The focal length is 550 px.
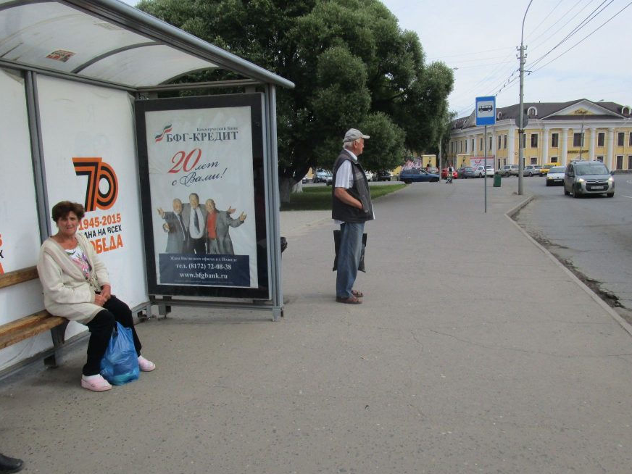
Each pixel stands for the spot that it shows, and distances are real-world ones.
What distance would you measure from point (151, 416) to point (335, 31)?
60.0 ft

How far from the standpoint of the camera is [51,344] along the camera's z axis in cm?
449

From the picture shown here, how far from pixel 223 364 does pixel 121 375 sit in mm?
815

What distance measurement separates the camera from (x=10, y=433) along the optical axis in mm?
3446

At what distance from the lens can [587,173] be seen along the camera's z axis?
26.0m

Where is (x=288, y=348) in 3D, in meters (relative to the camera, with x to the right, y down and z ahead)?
(-0.24, 1.00, 4.93)

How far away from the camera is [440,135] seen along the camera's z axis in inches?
1073

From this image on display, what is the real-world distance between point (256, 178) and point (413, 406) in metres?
2.73

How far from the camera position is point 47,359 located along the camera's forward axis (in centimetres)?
453

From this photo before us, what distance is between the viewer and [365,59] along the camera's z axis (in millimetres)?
21354

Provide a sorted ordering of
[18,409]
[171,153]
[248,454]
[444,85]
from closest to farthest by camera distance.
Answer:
[248,454], [18,409], [171,153], [444,85]

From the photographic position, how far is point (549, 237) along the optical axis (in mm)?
12921

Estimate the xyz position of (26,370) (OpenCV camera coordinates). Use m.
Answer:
(-2.31, 1.07, 4.40)

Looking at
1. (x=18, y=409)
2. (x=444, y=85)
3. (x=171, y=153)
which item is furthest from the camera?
(x=444, y=85)

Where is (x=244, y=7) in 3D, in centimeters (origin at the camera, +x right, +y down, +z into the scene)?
(-258, -831, 1998)

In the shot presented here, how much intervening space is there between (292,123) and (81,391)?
17.0 metres

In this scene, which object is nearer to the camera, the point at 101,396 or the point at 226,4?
the point at 101,396

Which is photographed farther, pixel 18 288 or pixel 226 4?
pixel 226 4

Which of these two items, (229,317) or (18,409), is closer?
(18,409)

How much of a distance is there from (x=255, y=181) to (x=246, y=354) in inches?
66.6

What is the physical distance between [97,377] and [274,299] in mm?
2051

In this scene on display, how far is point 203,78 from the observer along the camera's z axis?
63.2ft

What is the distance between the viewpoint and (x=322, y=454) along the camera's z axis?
3.13 metres
